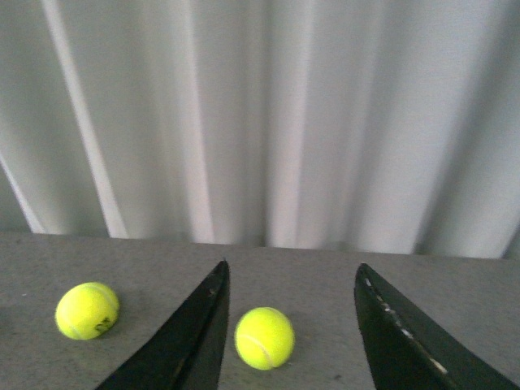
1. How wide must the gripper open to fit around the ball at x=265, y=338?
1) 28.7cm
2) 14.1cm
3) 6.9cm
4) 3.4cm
3)
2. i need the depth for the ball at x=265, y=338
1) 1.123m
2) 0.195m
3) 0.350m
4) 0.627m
3)
